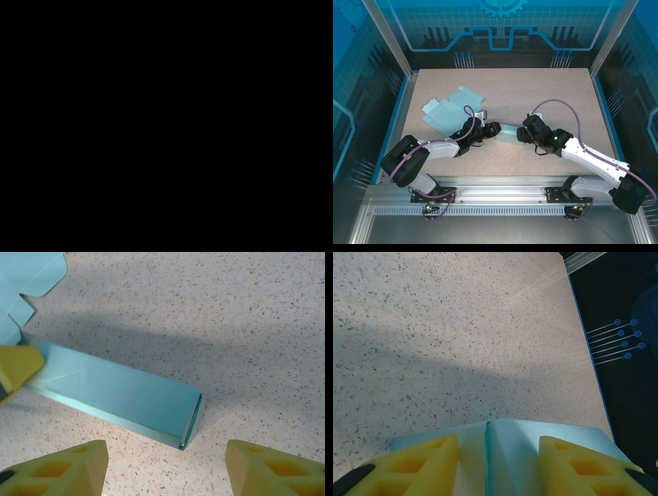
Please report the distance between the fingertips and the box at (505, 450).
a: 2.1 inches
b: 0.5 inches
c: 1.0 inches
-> b: 0.5 inches
